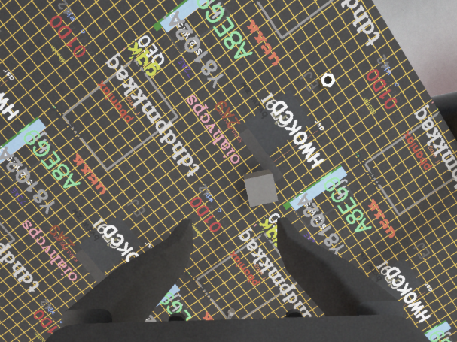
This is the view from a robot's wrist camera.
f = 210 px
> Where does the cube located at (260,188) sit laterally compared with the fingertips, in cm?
right: 3.3 centimeters
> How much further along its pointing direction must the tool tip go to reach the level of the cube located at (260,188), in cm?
11.6 centimeters
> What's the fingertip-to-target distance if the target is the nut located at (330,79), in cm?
24.1 centimeters
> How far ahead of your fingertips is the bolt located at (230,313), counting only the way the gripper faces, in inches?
5.6 inches
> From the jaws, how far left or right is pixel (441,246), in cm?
right: 30.3 centimeters
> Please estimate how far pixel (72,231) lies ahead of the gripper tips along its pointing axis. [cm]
15.7 centimeters
